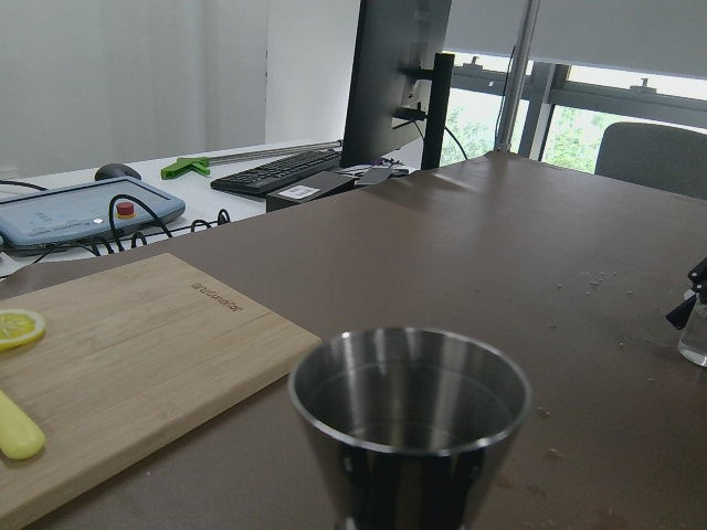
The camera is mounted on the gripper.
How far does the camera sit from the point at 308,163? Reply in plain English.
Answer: Looking through the camera, the point at 308,163 is about 135 cm away.
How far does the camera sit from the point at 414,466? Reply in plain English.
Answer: Looking through the camera, the point at 414,466 is about 13 cm away.
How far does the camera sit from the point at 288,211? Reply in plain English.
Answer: Looking through the camera, the point at 288,211 is about 79 cm away.
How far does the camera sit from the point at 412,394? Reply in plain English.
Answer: Looking through the camera, the point at 412,394 is about 17 cm away.
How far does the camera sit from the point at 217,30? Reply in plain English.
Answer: Looking through the camera, the point at 217,30 is about 231 cm away.
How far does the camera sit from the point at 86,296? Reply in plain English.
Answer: Looking through the camera, the point at 86,296 is about 48 cm away.
